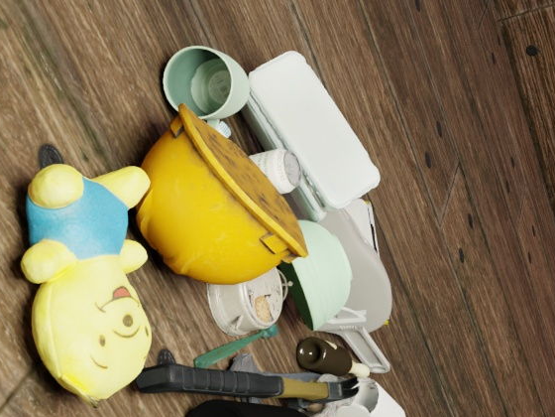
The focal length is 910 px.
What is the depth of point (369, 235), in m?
1.440
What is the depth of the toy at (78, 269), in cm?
81.5
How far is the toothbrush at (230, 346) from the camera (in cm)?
110.0
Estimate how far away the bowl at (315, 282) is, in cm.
118.1
